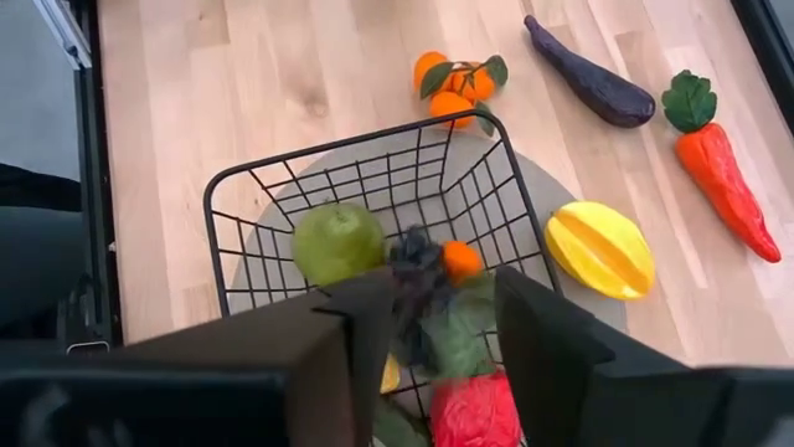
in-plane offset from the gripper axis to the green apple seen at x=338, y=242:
Left by 5.7 cm, then down by 7.4 cm.
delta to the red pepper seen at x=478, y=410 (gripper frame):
Right by 5.3 cm, then down by 18.7 cm, then forward by 13.9 cm.
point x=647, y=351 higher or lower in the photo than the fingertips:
Lower.
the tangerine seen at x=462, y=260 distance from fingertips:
22.7 cm.
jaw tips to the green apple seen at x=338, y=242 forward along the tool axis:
20.2 cm.
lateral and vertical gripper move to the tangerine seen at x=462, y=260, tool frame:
Right by 4.4 cm, then down by 9.0 cm.
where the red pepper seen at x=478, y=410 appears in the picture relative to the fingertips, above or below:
Below.
